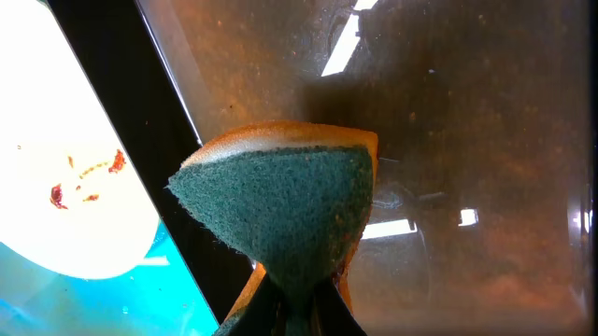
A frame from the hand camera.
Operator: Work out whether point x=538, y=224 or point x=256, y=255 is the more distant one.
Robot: point x=538, y=224
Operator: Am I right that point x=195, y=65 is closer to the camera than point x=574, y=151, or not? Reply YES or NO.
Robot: NO
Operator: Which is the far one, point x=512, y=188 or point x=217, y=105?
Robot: point x=217, y=105
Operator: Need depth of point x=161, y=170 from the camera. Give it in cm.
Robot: 14.7
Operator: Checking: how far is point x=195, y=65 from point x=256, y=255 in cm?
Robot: 10.8
